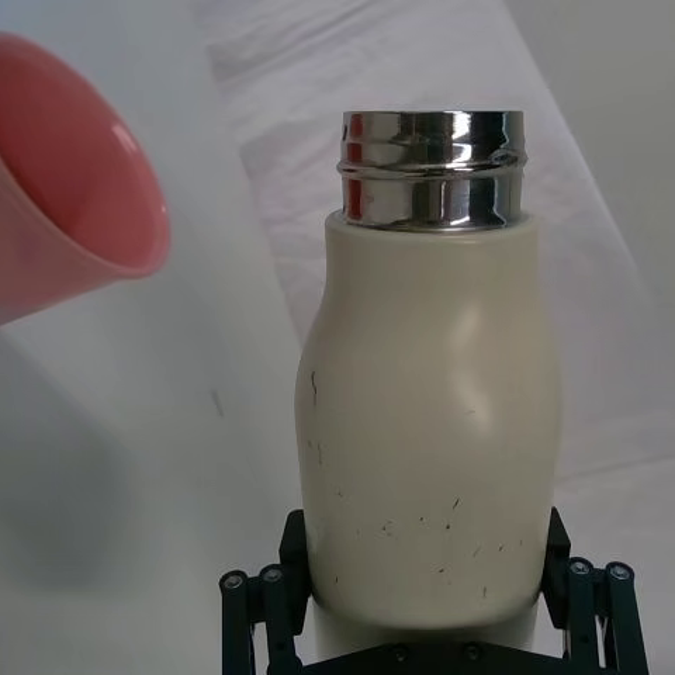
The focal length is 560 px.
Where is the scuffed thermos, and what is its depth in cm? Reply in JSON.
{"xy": [428, 429], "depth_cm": 11.5}
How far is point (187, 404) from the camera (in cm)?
29.8
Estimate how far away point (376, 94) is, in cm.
59.2
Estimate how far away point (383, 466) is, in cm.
11.9
